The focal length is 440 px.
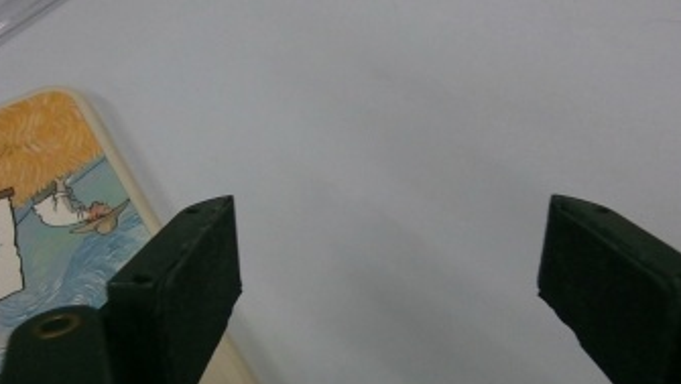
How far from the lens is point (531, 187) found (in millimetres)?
181

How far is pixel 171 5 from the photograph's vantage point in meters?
0.22

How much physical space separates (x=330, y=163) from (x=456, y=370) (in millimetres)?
91

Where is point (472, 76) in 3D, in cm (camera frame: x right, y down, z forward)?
(6.3, -5.5, 20.8)

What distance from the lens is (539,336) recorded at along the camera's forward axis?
153mm

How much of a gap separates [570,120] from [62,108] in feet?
0.70

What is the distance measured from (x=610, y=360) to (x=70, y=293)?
0.15 metres

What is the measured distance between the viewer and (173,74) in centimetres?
20.2

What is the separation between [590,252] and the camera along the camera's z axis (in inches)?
3.15

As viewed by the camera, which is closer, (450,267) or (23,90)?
(450,267)

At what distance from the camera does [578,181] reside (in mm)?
183

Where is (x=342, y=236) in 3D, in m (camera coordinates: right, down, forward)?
(0.001, 0.017, 0.168)

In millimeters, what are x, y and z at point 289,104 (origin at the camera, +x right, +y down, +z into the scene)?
(-22, -39, 196)

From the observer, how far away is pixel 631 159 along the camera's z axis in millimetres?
189

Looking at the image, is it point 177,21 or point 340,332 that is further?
point 177,21

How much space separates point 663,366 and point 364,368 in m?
0.10

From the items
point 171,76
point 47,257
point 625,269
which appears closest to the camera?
point 625,269

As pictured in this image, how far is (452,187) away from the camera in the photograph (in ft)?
0.59

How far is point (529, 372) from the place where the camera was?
147 millimetres

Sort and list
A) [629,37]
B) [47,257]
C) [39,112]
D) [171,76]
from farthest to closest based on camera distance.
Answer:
[629,37] > [171,76] > [39,112] > [47,257]

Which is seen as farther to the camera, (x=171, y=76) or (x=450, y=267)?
(x=171, y=76)

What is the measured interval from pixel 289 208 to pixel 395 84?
0.257 feet

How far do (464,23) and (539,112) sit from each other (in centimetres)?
6.3
